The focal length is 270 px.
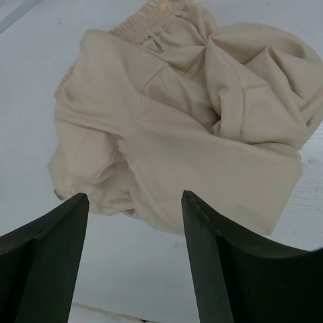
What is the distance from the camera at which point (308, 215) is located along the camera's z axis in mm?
335

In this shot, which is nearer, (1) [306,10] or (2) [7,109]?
(1) [306,10]

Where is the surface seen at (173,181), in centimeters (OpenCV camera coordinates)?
(1.4, 2.3, 31.4)

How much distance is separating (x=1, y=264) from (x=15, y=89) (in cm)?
51.7

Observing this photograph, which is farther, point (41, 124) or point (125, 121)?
point (41, 124)

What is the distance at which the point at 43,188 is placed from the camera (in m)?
0.453

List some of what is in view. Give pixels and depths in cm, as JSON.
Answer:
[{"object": "gathered waistband", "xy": [142, 17], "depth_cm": 41.0}]

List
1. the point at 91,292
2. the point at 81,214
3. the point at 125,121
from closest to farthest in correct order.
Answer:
the point at 81,214
the point at 125,121
the point at 91,292

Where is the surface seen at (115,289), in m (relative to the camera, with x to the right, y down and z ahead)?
(-0.071, 0.196, 0.402)

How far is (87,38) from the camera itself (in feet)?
1.028

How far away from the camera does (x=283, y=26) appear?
0.358 meters

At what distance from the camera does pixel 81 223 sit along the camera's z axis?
5.16 inches

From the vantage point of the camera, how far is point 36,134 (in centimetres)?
46.5

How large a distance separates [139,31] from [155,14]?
35 millimetres

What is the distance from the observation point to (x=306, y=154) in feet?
1.117

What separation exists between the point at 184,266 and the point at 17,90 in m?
0.431

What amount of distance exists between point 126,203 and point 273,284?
1.179 feet

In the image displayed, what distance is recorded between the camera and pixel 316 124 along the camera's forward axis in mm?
316
